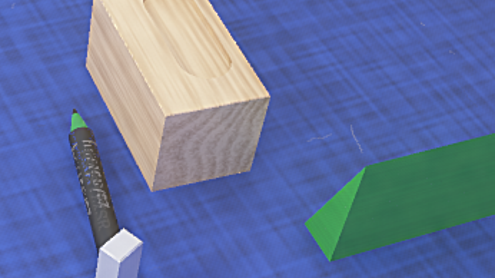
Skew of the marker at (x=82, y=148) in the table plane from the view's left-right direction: 74 degrees
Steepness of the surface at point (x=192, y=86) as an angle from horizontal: 0 degrees
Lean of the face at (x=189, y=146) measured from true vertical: 0 degrees
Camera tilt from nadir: 47 degrees
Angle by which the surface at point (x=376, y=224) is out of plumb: 0 degrees
